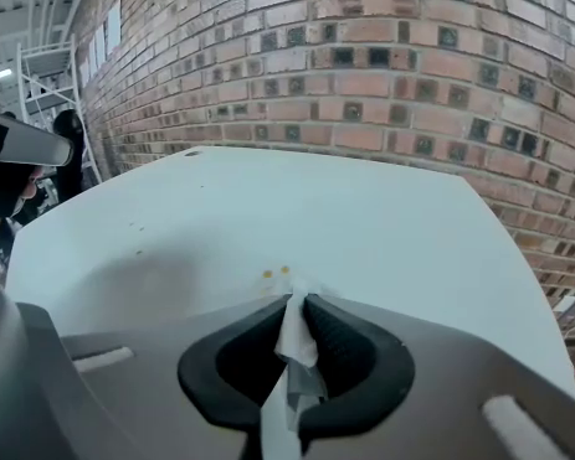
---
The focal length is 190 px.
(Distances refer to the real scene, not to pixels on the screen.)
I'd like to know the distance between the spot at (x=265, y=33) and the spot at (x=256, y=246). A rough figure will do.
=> They're about 52 centimetres apart.
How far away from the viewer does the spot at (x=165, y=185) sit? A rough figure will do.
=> 32 centimetres from the camera.
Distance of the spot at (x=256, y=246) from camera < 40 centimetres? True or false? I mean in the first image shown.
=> true
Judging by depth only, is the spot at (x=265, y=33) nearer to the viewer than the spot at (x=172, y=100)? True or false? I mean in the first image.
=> true
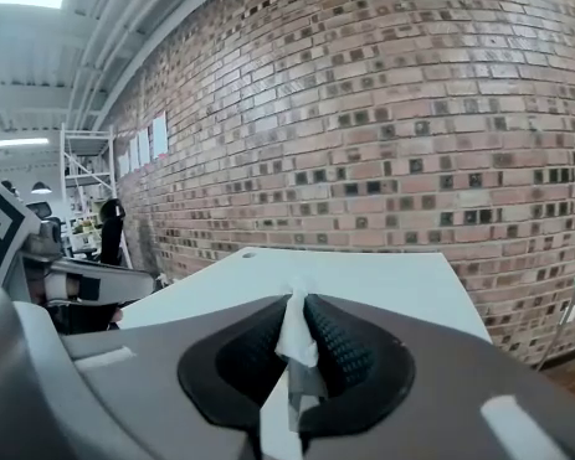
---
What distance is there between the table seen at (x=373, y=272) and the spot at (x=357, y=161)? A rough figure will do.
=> Looks like 36 centimetres.
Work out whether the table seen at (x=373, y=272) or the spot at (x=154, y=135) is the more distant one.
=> The spot at (x=154, y=135) is the farther one.
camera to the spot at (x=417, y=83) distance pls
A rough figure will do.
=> 40 centimetres from the camera.
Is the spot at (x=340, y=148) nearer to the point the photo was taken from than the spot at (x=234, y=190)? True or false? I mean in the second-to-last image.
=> false
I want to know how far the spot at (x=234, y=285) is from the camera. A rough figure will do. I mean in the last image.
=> It's roughly 54 centimetres from the lens.
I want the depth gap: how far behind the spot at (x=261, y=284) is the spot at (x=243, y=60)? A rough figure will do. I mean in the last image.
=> 12 centimetres.
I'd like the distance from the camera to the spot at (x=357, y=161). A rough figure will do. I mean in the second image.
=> About 58 centimetres from the camera.
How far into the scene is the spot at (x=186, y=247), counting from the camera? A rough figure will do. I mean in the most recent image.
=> Estimated at 120 centimetres.
